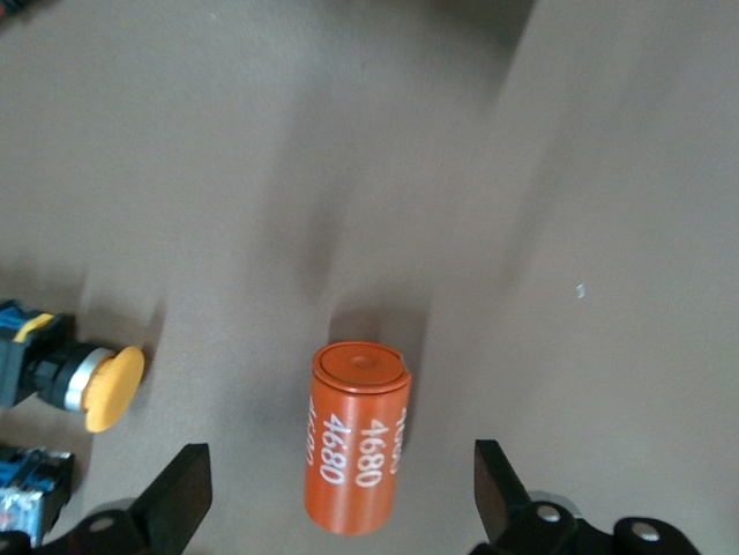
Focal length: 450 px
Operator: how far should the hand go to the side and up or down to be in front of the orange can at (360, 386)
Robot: 0.005 m to the right, 0.017 m up.
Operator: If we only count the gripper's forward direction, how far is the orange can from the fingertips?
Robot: 0.025 m.
